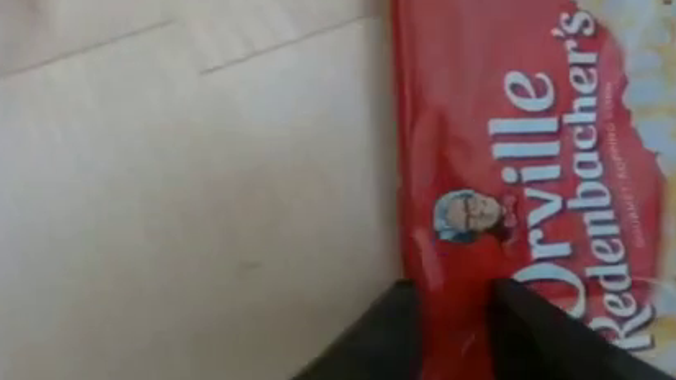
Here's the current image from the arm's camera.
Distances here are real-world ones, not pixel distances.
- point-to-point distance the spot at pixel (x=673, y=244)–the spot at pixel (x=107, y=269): 10.5 centimeters.
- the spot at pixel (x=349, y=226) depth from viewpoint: 9.3 centimeters.
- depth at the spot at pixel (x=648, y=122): 10.0 centimeters.
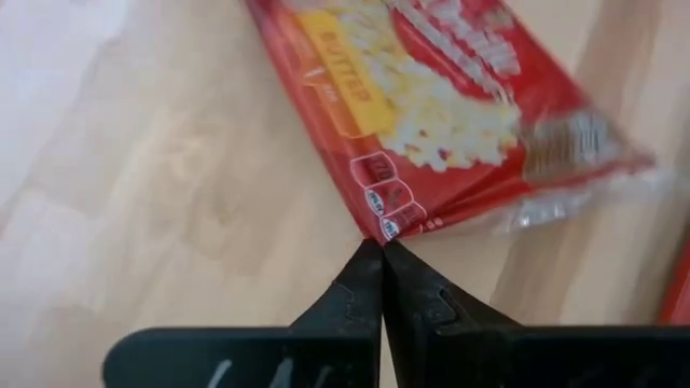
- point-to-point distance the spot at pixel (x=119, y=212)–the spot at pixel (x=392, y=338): 15.6 centimeters.
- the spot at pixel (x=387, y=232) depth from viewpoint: 11.2 centimeters.
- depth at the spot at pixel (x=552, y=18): 15.9 centimeters.
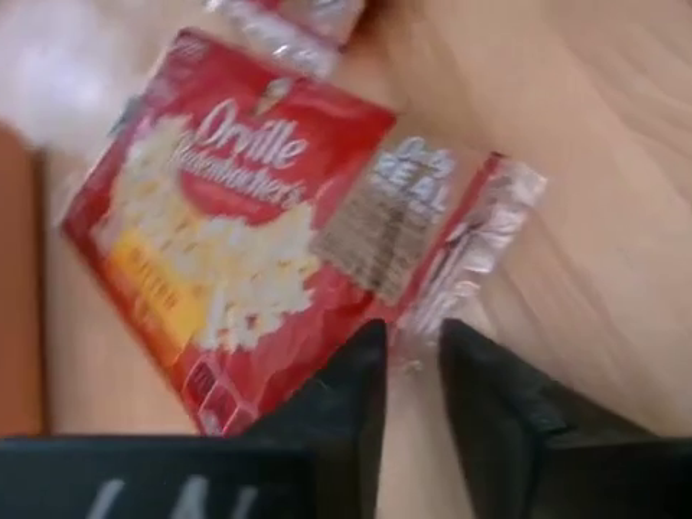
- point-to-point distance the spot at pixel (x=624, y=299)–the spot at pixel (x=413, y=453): 4.8 centimeters.
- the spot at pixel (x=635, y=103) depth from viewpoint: 7.8 centimeters.
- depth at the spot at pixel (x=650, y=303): 7.1 centimeters.
